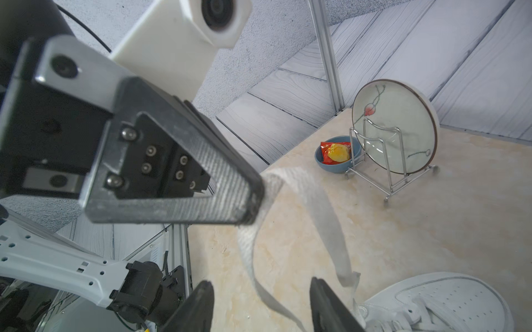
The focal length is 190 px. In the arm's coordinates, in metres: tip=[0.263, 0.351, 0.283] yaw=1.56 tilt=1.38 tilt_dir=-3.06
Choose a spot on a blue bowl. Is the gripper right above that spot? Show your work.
Blue bowl: pixel (331, 168)
Where the gripper would land: (263, 283)
Offset right in the image ≈ 0.078 m
Offset up in the image ≈ 0.341 m
Image right, in the arm's axes = (cos(yaw), sin(yaw)) = (cos(1.56), sin(1.56)) = (0.011, 1.000)
Image up, in the arm's axes = (-sin(yaw), cos(yaw)) = (-1.000, 0.011)
Move = offset right × image right + offset up × image up = 0.078 × (0.011, 1.000) + 0.341 × (-1.000, 0.011) = (-0.340, 0.082) m
Goal = tip + move = (0.263, 0.351) + (-0.340, 0.082) = (-0.077, 0.433) m
Distance to move = √((-0.340)² + 0.082²) = 0.350 m
Lined up (within 0.02 m)? 0.350 ≥ 0.02, so no
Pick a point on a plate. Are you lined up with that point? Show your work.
Plate: pixel (394, 122)
Where the gripper would land: (263, 283)
Offset right in the image ≈ 0.197 m
Offset up in the image ≈ 0.281 m
Image right, in the arm's axes = (cos(yaw), sin(yaw)) = (cos(1.56), sin(1.56)) = (0.011, 1.000)
Image up, in the arm's axes = (-sin(yaw), cos(yaw)) = (-1.000, 0.011)
Move = offset right × image right + offset up × image up = 0.197 × (0.011, 1.000) + 0.281 × (-1.000, 0.011) = (-0.279, 0.200) m
Goal = tip + move = (0.263, 0.351) + (-0.279, 0.200) = (-0.016, 0.551) m
Distance to move = √((-0.279)² + 0.200²) = 0.343 m
Lined up (within 0.02 m)? 0.343 ≥ 0.02, so no
